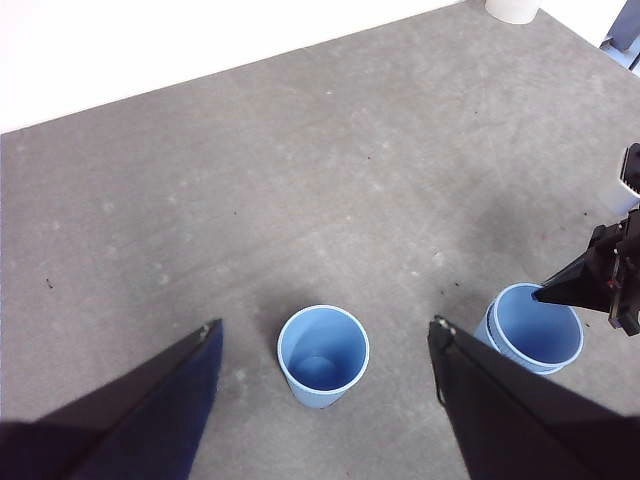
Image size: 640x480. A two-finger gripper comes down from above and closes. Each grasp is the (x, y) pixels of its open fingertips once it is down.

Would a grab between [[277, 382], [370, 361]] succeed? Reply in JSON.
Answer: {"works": true}

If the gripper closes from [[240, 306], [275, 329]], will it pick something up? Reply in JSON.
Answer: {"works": false, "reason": "misses"}

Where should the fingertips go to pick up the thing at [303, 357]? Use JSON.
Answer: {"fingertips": [[275, 347], [367, 368]]}

